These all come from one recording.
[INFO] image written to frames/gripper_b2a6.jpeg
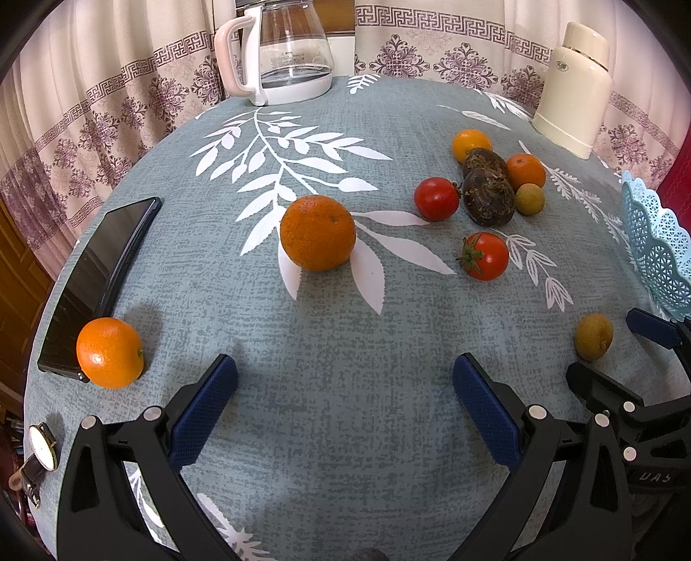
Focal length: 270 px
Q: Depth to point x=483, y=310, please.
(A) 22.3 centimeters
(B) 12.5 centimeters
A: (B)
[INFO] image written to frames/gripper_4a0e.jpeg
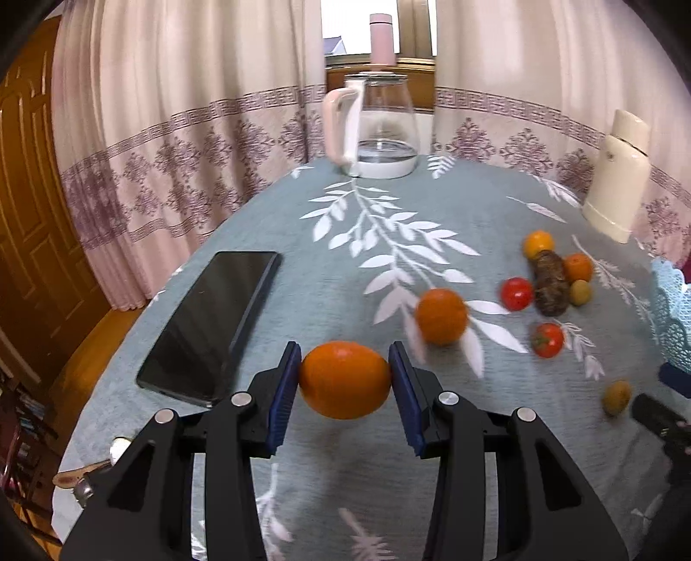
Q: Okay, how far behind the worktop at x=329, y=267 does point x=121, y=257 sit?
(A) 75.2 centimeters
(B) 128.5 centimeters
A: (A)
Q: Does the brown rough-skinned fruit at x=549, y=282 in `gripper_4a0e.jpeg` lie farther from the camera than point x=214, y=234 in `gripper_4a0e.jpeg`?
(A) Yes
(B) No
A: (B)
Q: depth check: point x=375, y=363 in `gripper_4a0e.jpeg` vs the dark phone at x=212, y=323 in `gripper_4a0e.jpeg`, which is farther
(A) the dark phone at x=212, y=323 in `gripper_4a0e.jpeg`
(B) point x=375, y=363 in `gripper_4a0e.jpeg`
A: (A)
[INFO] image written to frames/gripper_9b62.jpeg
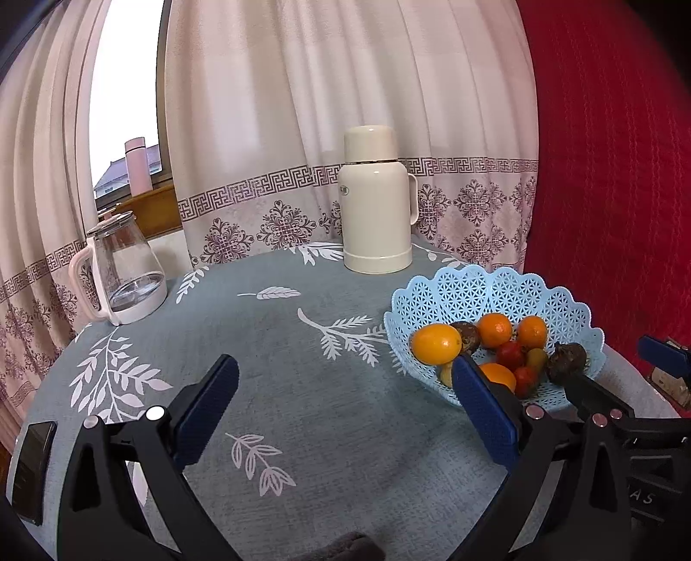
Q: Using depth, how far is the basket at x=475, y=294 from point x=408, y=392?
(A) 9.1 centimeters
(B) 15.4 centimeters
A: (B)
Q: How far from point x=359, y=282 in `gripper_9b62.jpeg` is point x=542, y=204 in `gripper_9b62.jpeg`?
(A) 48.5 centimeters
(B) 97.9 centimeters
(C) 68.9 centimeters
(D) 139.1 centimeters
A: (B)
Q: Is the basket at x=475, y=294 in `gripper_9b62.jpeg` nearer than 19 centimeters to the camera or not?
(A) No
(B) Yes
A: (A)
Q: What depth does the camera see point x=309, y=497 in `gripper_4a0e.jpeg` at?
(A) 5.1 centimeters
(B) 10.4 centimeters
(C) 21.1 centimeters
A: (B)
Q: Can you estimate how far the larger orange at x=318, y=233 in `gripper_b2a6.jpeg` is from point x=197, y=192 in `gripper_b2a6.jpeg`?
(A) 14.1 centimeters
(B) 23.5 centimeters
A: (A)
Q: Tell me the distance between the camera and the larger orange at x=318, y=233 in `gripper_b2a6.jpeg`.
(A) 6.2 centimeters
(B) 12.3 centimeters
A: (B)
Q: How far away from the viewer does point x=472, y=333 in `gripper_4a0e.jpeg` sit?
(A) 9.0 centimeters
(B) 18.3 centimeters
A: (B)
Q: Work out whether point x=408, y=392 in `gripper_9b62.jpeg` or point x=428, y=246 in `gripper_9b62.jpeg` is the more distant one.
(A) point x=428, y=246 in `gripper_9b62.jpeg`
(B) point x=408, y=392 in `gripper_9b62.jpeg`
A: (A)
